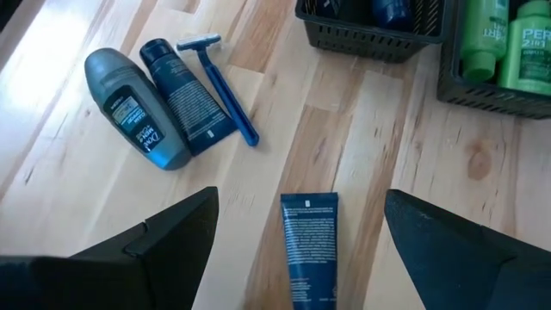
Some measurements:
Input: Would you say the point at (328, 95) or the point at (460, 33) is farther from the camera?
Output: The point at (328, 95)
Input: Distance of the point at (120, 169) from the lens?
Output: 24.0 centimeters
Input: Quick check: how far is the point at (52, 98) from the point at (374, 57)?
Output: 30.1 centimeters
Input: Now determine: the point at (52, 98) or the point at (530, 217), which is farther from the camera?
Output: The point at (52, 98)
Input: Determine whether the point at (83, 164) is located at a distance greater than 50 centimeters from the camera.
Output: No
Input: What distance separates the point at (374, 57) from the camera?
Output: 25.0 centimeters
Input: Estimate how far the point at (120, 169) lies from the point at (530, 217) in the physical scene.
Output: 33.7 centimeters
